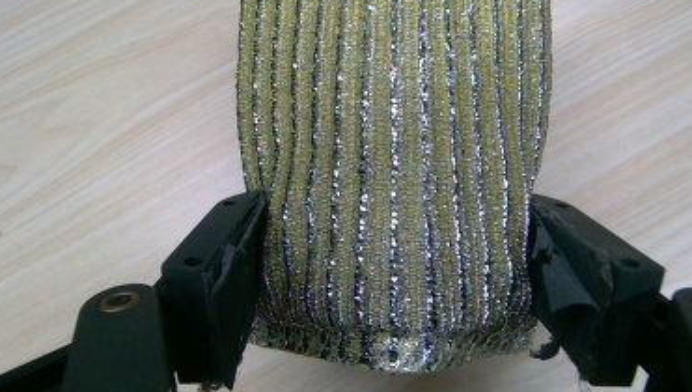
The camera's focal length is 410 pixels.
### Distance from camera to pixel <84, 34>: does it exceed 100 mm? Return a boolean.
True

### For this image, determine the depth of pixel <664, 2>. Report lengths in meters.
0.157 m

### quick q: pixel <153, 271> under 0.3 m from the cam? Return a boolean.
True

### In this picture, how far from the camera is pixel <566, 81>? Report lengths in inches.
6.1 in

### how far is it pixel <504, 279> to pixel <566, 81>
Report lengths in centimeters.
10.9 cm

